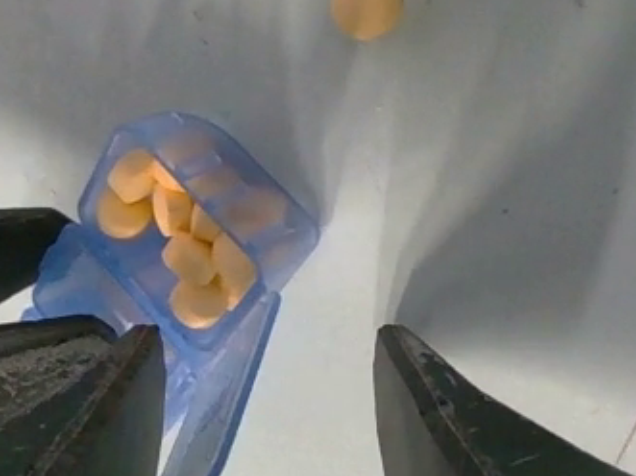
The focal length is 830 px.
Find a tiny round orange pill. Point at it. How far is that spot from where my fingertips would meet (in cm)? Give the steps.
Where the fingertips would meet: pixel (268, 344), depth ~ 14.9 cm
Tiny round orange pill: pixel (364, 4), depth ~ 12.8 cm
Forward = object depth - fingertip depth = 12.8 - 14.9 = -2.1 cm
Right of the fingertips ~ 1.5 cm
Down from the fingertips ~ -5.5 cm
Straight-line distance = sqrt(forward**2 + right**2 + down**2) = sqrt((-2.1)**2 + 1.5**2 + (-5.5)**2) = 6.1 cm
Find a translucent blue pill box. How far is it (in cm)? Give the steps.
Location: (110, 279)
Edges: (40, 279), (256, 368)
Size in pixels = sqrt((256 - 40)**2 + (368 - 279)**2) = 234 px
Physical size ~ 4.7 cm
Depth = focal length * physical size / size in pixels = 830 * 4.7 / 234 = 16.7 cm
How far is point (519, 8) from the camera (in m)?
0.118
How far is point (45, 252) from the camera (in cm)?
17.0
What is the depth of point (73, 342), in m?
0.152
